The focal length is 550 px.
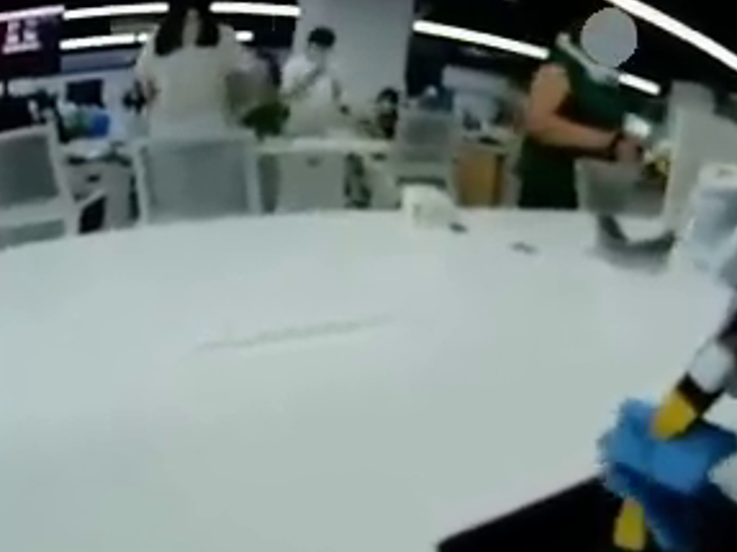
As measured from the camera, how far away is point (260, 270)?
2.651 ft

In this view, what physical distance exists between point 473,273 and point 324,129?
3.397m

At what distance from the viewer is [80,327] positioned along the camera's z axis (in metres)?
0.587

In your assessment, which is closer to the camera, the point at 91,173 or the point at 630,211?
the point at 630,211

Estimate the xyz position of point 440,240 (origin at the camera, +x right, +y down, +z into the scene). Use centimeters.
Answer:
(13.8, -7.1, 105.3)

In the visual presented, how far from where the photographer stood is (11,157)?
1.735 meters

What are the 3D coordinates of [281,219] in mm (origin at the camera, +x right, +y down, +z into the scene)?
(-187, -123, 1159)

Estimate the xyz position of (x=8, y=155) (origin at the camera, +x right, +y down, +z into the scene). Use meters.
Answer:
(-1.376, -0.520, 1.727)

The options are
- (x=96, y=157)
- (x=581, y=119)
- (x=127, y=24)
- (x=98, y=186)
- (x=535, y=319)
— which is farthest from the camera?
(x=127, y=24)

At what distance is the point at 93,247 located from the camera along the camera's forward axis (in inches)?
36.79

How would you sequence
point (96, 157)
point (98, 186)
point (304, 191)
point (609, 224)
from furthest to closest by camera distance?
1. point (304, 191)
2. point (96, 157)
3. point (98, 186)
4. point (609, 224)

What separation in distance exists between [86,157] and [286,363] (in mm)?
2582

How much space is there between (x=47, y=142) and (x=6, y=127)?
0.314m

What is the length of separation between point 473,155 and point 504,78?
1973mm

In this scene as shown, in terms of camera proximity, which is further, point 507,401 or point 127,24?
point 127,24

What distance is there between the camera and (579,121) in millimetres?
1669

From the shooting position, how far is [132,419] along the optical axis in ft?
1.340

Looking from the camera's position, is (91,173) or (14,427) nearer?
(14,427)

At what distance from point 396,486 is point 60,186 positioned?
6.517 feet

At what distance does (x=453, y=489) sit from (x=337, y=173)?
2.910 metres

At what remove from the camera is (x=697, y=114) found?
1154 mm

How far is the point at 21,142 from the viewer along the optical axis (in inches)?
67.37

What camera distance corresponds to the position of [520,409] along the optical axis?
1.485 feet
